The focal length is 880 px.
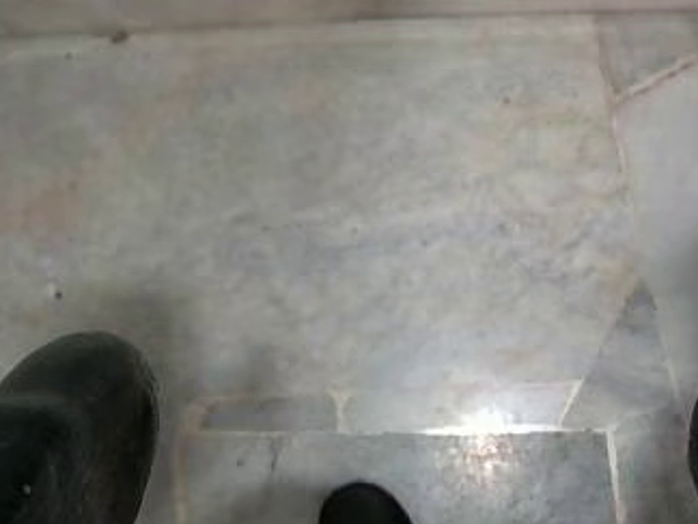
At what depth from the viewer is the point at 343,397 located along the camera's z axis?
66.8cm

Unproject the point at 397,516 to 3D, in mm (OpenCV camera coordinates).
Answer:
(36, 188, 633)

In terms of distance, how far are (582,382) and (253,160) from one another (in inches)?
12.21

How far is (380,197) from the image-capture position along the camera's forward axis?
694mm

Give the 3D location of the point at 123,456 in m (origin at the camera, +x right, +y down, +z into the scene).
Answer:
(-0.023, 0.020, 0.090)

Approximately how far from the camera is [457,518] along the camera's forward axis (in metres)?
0.650

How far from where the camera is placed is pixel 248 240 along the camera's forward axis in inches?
27.15

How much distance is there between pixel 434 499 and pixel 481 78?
0.333 meters

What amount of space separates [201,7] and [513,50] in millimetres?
248

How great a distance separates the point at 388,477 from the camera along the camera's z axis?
0.657 meters

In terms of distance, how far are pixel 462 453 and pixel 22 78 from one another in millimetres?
457

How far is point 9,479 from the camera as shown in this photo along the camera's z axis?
2.63 inches

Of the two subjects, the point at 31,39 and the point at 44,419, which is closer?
the point at 44,419

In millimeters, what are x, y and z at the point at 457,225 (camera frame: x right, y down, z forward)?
(86, -28, 690)

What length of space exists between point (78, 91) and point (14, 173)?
83mm

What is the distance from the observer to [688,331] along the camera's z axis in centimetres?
67.4

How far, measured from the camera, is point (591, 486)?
0.653 m

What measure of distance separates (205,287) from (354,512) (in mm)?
206

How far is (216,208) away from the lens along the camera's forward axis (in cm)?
69.4

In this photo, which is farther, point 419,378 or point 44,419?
point 419,378
